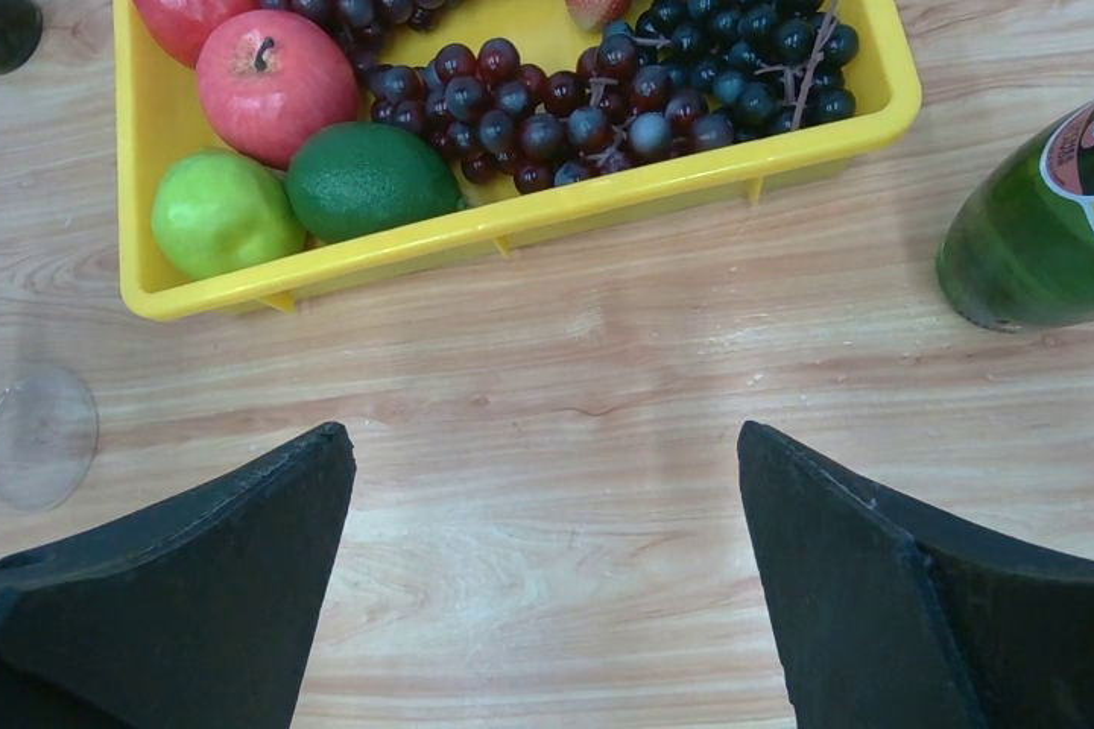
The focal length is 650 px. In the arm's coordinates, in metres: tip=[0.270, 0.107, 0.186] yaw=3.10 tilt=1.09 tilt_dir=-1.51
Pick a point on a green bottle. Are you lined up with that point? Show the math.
Green bottle: pixel (1068, 246)
Where the gripper would land if lowered vertically: (611, 469)
Error right in the image ≈ 0.159 m
Error up in the image ≈ 0.064 m
Image right, in the arm's axes = (cos(yaw), sin(yaw)) = (cos(3.10), sin(3.10)) = (-0.999, 0.042)
Image up, in the arm's axes = (-sin(yaw), cos(yaw)) = (-0.042, -0.999)
Move = error right × image right + error up × image up = 0.159 × (-0.999, 0.042) + 0.064 × (-0.042, -0.999) = (-0.162, -0.057) m
New position = tip + move = (0.270, 0.107) + (-0.162, -0.057) = (0.108, 0.050) m
Length of the move = √((-0.162)² + (-0.057)²) = 0.172 m
Lined up (within 0.02 m)? 0.172 ≥ 0.02, so no
